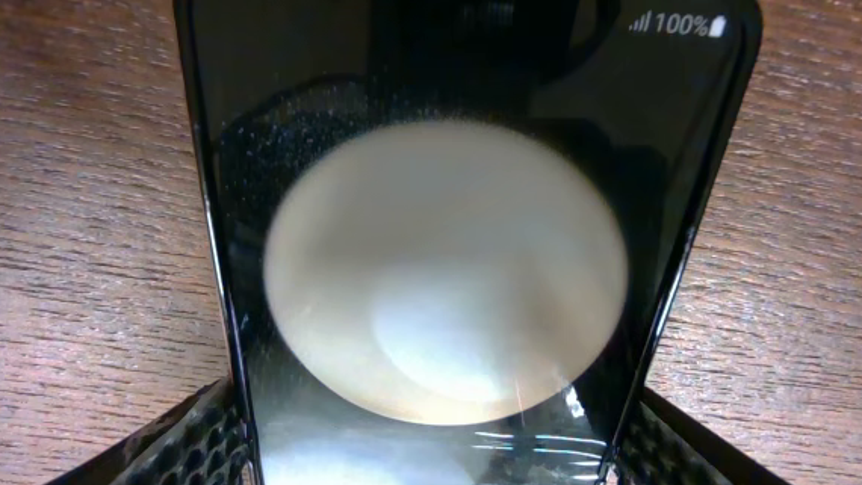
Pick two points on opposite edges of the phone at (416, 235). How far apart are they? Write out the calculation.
True size ≈ 6.9 cm
Edge pixels: (212, 235), (694, 235)
Size in the image = 694 - 212 = 482 px
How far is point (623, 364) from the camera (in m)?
0.078
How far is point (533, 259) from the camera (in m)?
0.066
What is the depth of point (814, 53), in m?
0.067
